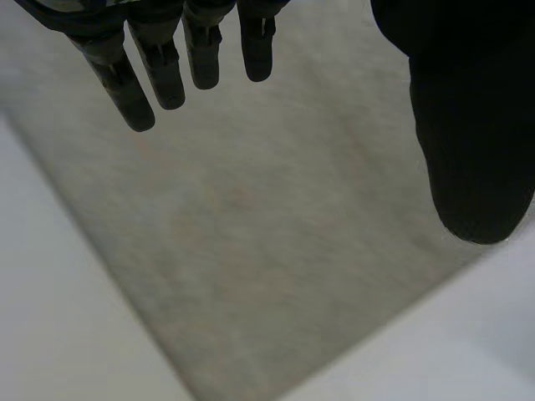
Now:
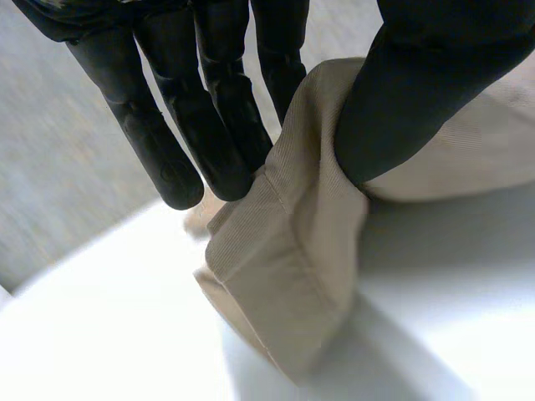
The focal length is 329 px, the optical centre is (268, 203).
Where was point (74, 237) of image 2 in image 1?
[274, 388]
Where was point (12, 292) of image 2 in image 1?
out of view
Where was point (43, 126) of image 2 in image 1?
[257, 292]
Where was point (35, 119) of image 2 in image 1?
[252, 287]
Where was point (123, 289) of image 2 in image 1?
out of view
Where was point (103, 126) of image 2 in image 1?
[301, 288]
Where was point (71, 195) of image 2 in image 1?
[274, 350]
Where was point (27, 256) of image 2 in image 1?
out of view
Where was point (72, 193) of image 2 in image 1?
[274, 348]
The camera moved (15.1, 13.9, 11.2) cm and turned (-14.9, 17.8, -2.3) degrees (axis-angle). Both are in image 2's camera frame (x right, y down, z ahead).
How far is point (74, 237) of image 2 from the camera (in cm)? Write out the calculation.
In image 1: (274, 388)
Lens distortion: small
With the camera's turn undone = (274, 388) rotated by (14.9, -17.8, 2.3) degrees = (168, 291)
Disparity in x = 168 - 74 = 94 px
Pixels from centre = 168 - 268 = -100 px
Depth = (focal length * move right - pixels from centre * move ahead) / disparity = (329 * 15.1 - (-100) * 11.2) / 94 = (4967.9 - (-1120)) / 94 = 6087.9 / 94 = 64.8 cm
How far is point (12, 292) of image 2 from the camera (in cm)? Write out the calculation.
In image 1: out of view, so can't triangulate
Depth ≈ 61.9 cm
